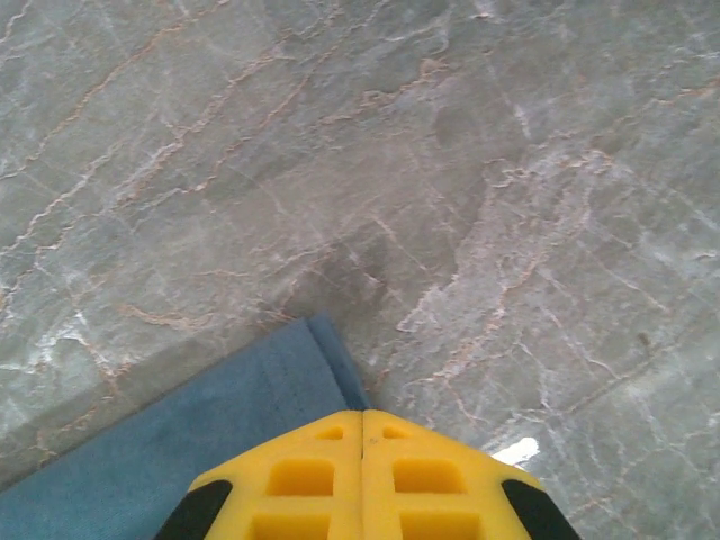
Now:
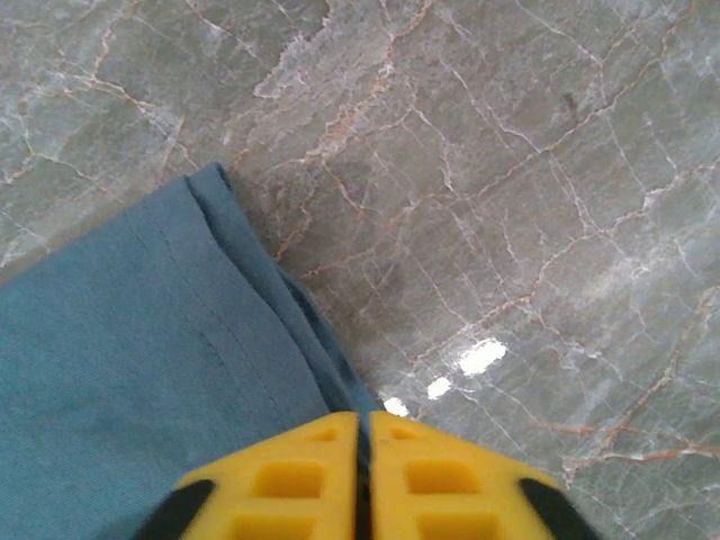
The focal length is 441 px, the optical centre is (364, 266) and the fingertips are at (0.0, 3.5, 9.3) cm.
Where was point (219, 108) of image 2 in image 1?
[370, 338]
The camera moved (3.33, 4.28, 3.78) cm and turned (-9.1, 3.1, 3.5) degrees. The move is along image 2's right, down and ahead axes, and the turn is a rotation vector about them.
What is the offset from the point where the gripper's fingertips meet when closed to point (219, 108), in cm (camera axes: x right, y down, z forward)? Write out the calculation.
In image 1: (370, 338)
Lens distortion: small
With the camera's turn undone = (370, 338) rotated by (9.1, -3.1, -3.5) degrees = (348, 268)
Parallax in y = 268 - 108 = 160 px
Pixels from centre = 268 - 266 = 2 px
Depth = (focal length * move down - pixels from centre * move ahead) / parallax = (441 * 4.28 - 2 * 3.78) / 160 = (1887.48 - 7.56) / 160 = 1879.92 / 160 = 11.7 cm
Right of the camera = (x - centre x) * depth / focal length = (219 - 364) * 11.7 / 441 = -3.8 cm
Down from the camera = (y - centre y) * depth / focal length = (108 - 266) * 11.7 / 441 = -4.2 cm
Offset = (right, down, depth) - fingertips = (-3.8, -4.2, 11.7) - (0.0, 3.5, 9.3) = (-3.8, -7.7, 2.4) cm
Between the fingers? no
